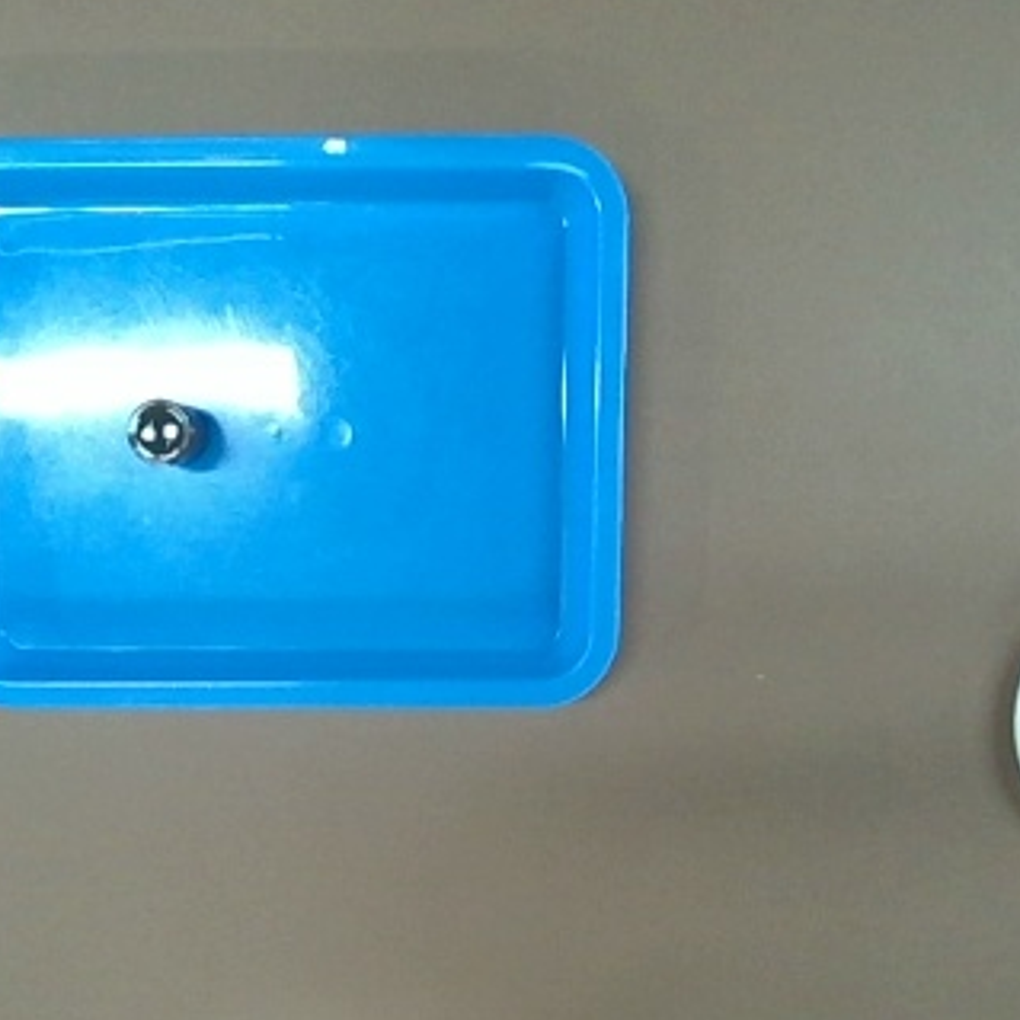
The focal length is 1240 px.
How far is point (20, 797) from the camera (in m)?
0.645
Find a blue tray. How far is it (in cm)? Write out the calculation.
Location: (7, 628)
Endpoints: (266, 139), (266, 705)
Span in the image = 705 − 139 = 566 px
Actual span ≈ 26.3 cm
Distance = focal length × actual span ÷ span in the image = 1240 × 26.3 ÷ 566 = 57.6 cm
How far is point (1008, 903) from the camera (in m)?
0.661
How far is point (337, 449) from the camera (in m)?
0.613
